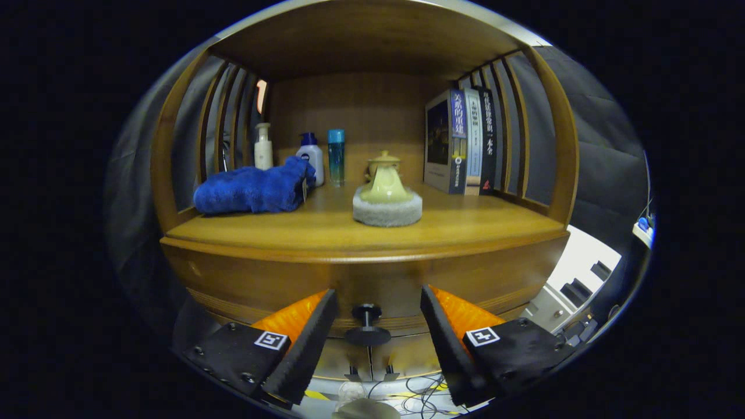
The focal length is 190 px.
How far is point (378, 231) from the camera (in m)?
0.168
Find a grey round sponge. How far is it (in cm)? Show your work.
Position in the image: (397, 214)
Edges: (352, 205), (421, 208)
Size in the image = √((421 - 352)² + (208 - 205)²) = 69 px
Actual size ≈ 6.8 cm
Depth = focal length · actual size / size in the image = 190 · 6.8 / 69 = 18.7 cm
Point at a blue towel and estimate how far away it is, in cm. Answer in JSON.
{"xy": [252, 190], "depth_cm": 20.6}
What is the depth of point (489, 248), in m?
0.135
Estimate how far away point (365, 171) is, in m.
0.493
